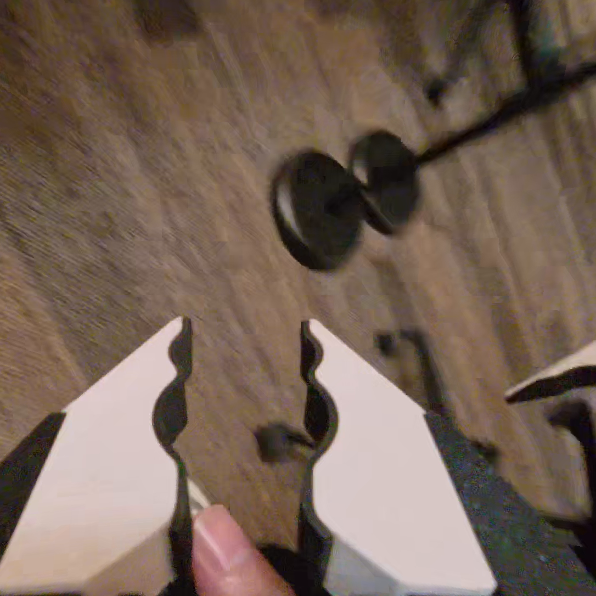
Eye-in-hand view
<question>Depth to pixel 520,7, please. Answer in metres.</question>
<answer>1.413</answer>
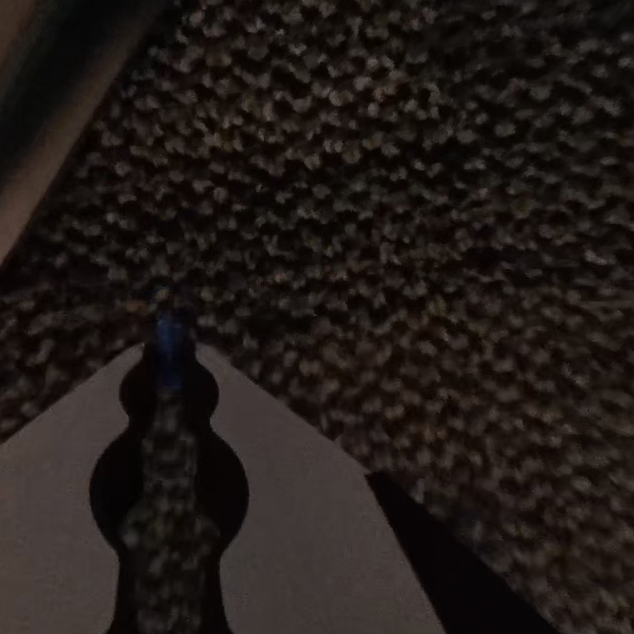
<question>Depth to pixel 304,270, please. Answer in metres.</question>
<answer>0.179</answer>
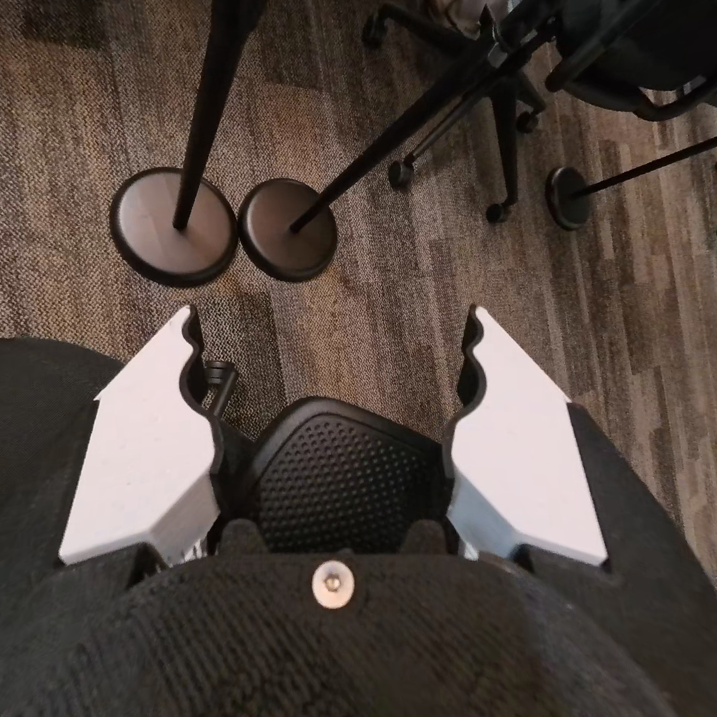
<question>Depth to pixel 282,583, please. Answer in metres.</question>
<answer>0.051</answer>
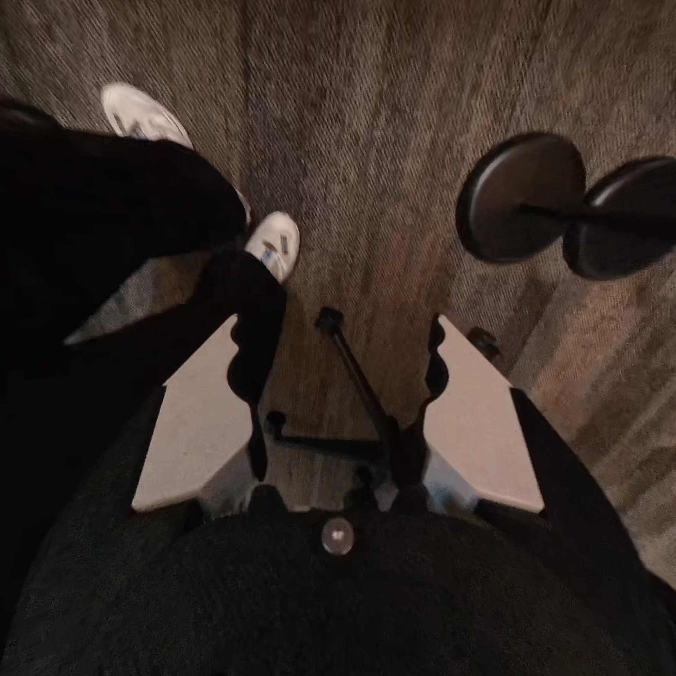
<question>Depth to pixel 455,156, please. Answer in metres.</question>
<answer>0.551</answer>
